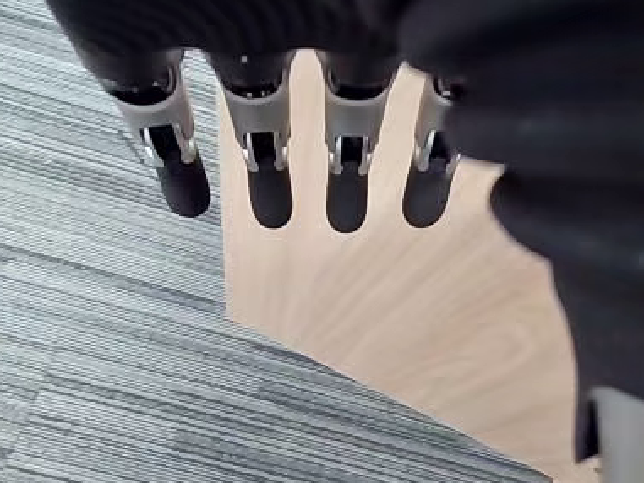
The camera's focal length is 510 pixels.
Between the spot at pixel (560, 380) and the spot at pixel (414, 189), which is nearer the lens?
Measured from the camera, the closer of the spot at pixel (414, 189) and the spot at pixel (560, 380) is the spot at pixel (414, 189).
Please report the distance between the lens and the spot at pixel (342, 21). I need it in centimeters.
Relative to the camera, the spot at pixel (342, 21) sits at a depth of 7.0 centimeters.
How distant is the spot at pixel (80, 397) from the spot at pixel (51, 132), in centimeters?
A straight line from the spot at pixel (51, 132) to the spot at pixel (80, 397) would be 35.5 centimeters long.
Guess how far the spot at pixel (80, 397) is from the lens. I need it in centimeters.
The distance between the lens and the spot at pixel (80, 397) is 53.6 centimeters.
